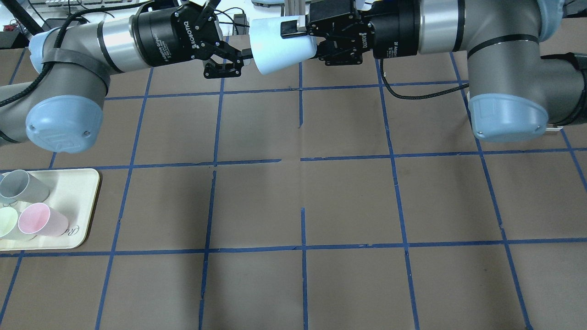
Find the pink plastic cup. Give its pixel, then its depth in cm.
(35, 218), 81.0 cm
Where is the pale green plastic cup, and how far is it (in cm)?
(8, 217), 80.0 cm
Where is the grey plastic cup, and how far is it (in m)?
(18, 184), 0.843 m
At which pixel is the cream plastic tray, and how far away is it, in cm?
(74, 190), 87.8 cm
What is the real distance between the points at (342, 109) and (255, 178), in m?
0.330
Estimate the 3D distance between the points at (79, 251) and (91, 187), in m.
0.173
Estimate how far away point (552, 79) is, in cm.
34.9
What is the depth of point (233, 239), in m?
0.802
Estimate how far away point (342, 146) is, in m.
0.899
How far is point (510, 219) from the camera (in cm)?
79.2
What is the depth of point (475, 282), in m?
0.740
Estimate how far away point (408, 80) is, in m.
0.980
